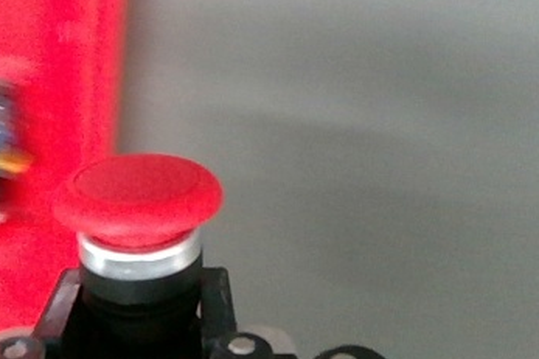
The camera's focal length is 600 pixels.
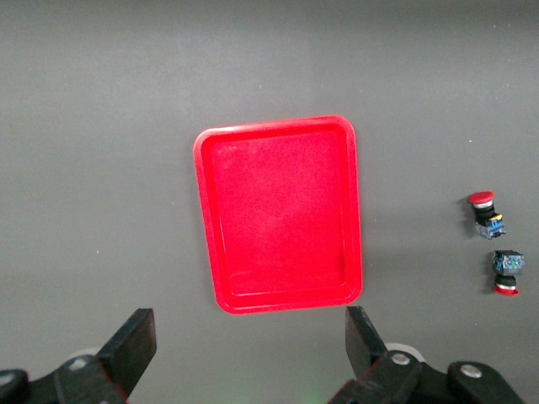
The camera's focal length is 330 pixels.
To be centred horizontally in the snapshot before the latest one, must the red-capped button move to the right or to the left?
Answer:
right
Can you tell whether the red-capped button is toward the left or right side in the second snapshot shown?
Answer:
right
